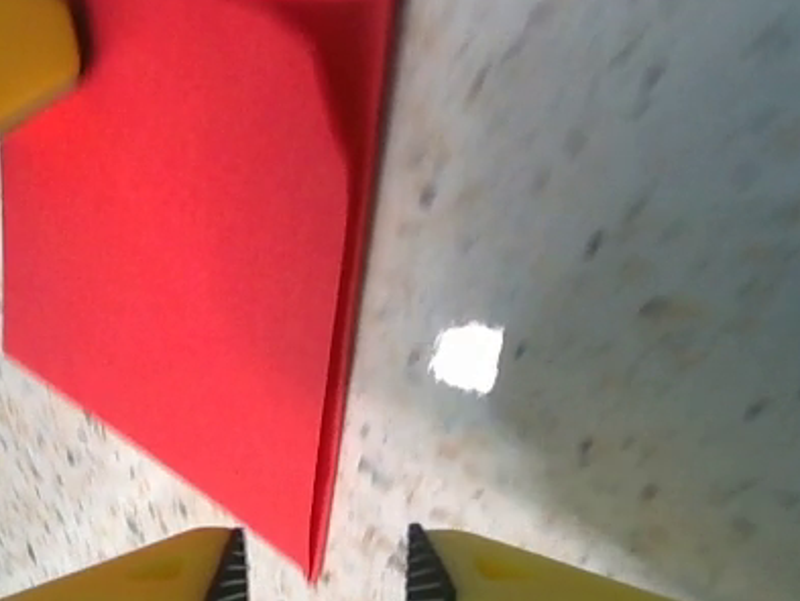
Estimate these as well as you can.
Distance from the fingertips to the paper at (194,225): 6.0 cm.
